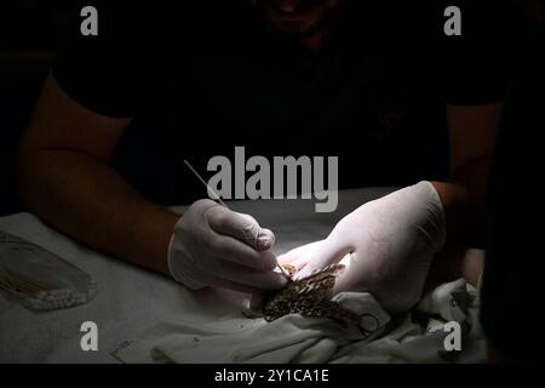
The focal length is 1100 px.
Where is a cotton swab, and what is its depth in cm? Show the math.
Position in the image: (224, 205)
Endpoints: (184, 159), (292, 280)
Span in the image = √((292 − 184)² + (280 − 159)²) = 162 px
Physical span ≈ 18.6 cm
Depth = focal length × physical span / span in the image = 1100 × 18.6 / 162 = 126.3 cm
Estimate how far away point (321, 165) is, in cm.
157.8
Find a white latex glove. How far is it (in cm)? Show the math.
Position in the image: (383, 246)
Endpoints: (298, 277), (443, 220)
Span in the image = √((443 − 298)² + (277 − 220)²) = 156 px
Physical span ≈ 17.4 cm
Depth = focal length × physical span / span in the image = 1100 × 17.4 / 156 = 122.7 cm
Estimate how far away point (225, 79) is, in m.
1.537
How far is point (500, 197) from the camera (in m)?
0.929
